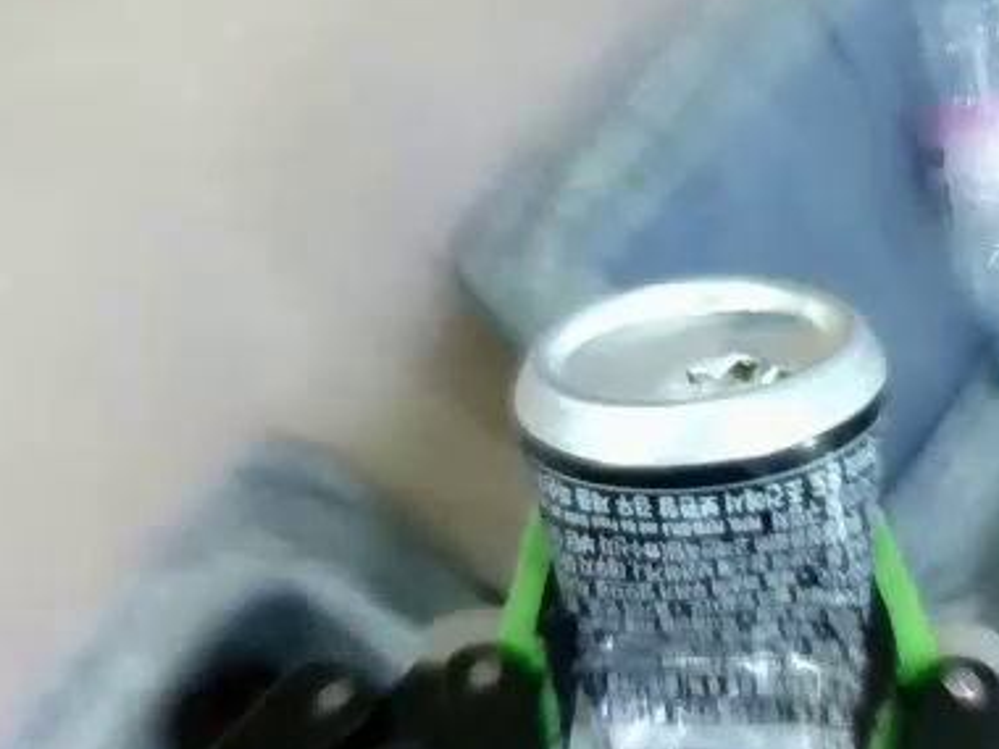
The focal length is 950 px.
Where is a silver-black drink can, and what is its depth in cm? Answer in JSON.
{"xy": [692, 413], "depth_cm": 11.1}
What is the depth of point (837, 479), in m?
0.113
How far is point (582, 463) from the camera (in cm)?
11.3
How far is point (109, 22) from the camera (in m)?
0.270
